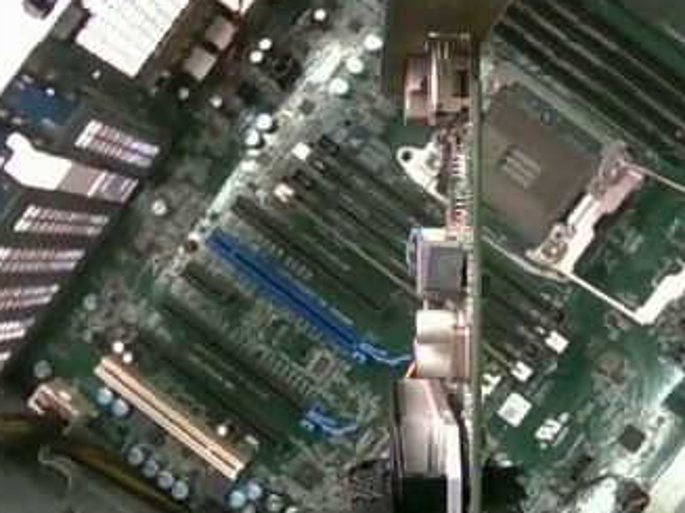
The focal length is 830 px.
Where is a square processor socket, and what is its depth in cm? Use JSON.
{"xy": [537, 170], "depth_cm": 39.7}
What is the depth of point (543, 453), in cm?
39.7
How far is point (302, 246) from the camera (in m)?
0.398
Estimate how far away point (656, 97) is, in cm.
39.2
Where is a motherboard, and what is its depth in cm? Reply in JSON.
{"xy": [233, 338], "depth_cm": 40.4}
